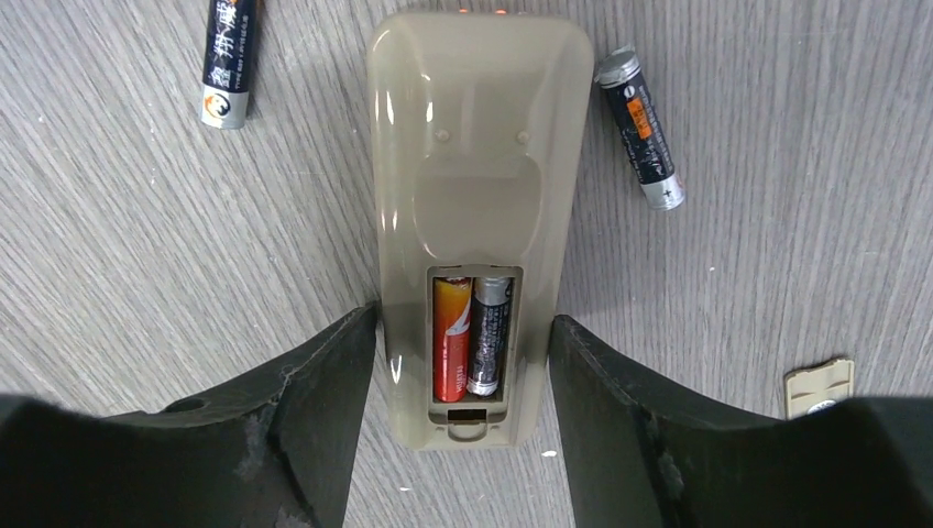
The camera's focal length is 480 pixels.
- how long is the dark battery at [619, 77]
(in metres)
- 0.042 metres
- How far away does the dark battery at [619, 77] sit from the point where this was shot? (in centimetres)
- 11.0 centimetres
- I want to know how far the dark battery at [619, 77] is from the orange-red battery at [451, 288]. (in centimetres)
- 6.5 centimetres
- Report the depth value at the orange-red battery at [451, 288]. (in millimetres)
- 123 millimetres
